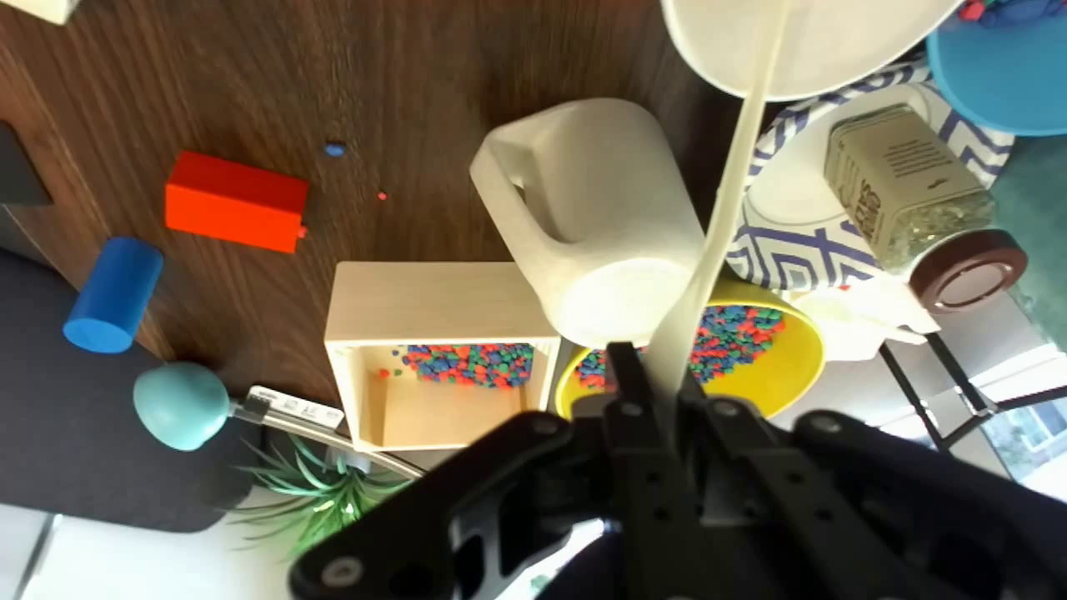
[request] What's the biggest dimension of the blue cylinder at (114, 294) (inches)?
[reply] Approximately 2.7 in.
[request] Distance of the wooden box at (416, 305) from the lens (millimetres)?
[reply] About 367 mm from the camera.
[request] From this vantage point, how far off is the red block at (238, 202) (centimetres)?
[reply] Looks like 30.5 cm.
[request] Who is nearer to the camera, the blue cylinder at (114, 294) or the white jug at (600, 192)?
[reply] the white jug
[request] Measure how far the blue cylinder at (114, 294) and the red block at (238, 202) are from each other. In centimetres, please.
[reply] roughly 9.6 cm
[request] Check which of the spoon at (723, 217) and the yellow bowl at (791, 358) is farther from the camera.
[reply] The yellow bowl sits farther back.
